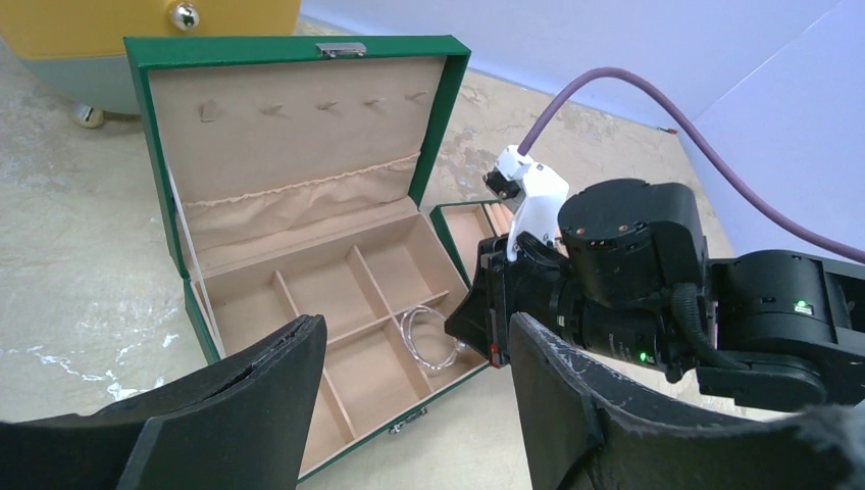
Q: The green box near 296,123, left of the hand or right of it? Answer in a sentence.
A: For alignment with the green box near 296,123, the direction of travel is left.
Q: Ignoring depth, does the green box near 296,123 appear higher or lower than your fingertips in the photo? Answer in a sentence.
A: In the photo, the green box near 296,123 appears higher than the fingertips.
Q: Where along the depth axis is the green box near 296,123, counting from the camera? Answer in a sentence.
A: The distance from the camera to the green box near 296,123 comes out to 31.1 centimetres.
